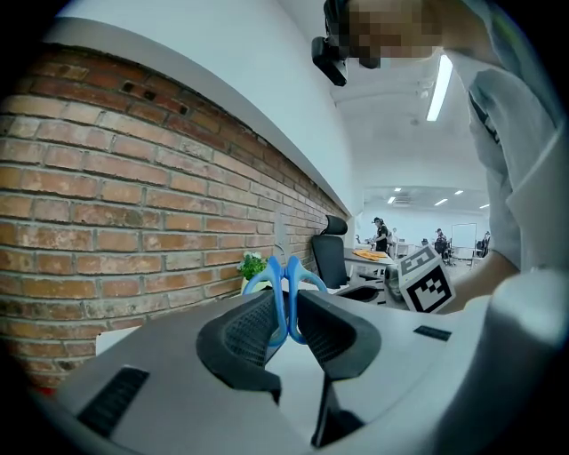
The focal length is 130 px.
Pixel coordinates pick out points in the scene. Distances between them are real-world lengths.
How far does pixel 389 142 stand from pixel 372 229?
3233mm

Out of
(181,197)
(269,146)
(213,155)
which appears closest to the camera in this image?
(181,197)

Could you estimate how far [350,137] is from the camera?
96.31 inches

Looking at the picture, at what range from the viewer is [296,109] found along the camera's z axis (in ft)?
1.91

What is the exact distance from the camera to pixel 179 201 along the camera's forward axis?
332 millimetres

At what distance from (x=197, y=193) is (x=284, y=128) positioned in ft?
1.45

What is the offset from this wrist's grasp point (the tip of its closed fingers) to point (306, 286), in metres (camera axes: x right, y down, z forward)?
(0.104, 0.256, 0.543)

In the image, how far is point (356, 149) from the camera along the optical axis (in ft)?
8.41

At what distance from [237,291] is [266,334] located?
521mm

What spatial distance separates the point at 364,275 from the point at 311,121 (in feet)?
4.53

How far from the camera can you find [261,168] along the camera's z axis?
0.61 m

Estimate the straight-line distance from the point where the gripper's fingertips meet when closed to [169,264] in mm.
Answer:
400

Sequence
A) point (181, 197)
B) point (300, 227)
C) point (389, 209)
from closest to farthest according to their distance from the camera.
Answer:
1. point (181, 197)
2. point (300, 227)
3. point (389, 209)

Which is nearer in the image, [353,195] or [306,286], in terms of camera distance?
[306,286]

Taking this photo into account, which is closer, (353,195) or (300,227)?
(300,227)

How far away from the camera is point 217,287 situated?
447 mm

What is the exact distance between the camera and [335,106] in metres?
1.49

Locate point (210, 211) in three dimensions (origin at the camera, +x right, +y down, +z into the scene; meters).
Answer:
(-0.252, -0.050, 0.420)

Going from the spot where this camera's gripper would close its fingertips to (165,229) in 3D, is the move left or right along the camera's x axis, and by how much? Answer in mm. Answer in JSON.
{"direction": "left", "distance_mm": 340}

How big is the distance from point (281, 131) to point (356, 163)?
287.5 centimetres

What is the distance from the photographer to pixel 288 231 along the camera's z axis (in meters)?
0.85

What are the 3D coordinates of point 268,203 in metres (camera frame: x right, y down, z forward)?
(-0.083, -0.115, 0.667)

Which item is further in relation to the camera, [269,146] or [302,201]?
[302,201]

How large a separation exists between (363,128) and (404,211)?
3.53 metres

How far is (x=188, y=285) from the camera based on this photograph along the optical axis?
358 mm

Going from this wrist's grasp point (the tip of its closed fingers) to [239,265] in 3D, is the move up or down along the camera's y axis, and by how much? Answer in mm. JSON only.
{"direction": "down", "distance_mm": 101}

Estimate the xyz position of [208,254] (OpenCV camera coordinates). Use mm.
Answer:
(-260, 96, 420)
